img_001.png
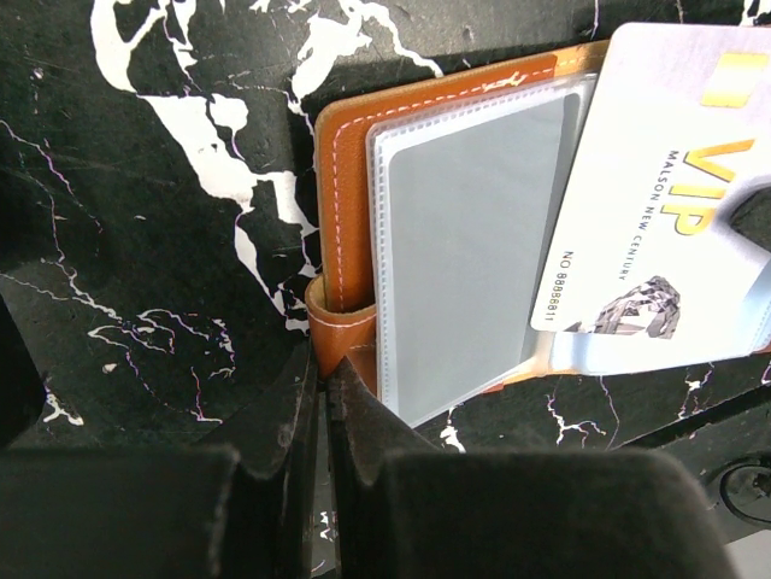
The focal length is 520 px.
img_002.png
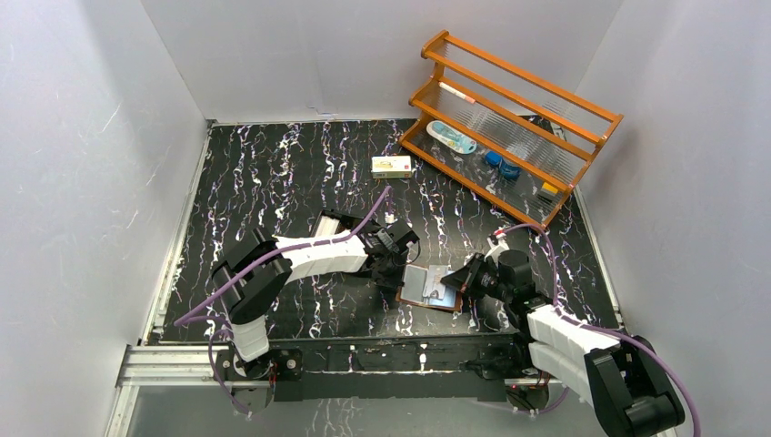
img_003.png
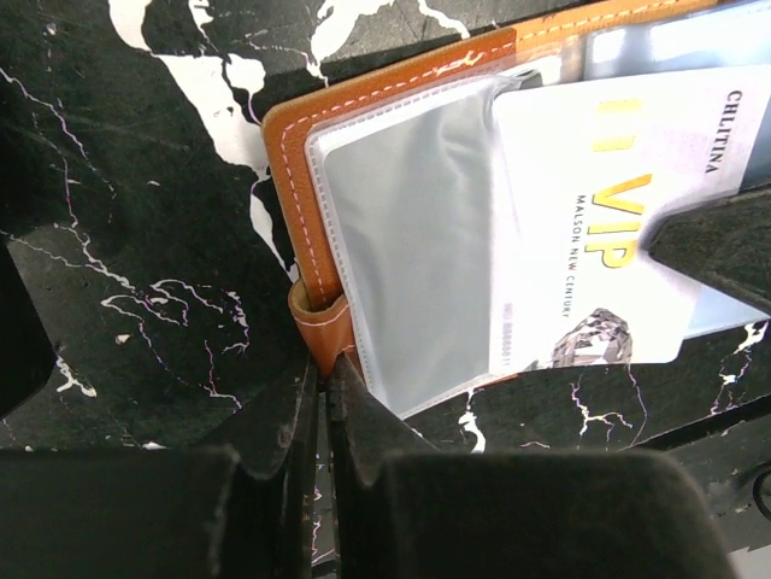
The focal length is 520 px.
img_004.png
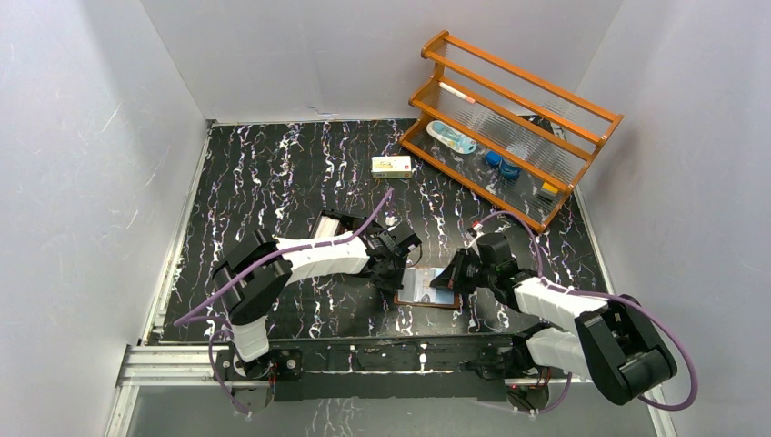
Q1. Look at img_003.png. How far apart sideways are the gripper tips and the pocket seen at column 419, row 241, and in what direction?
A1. Right 0.023 m

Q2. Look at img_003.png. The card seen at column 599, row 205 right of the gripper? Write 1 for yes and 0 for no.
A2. 1

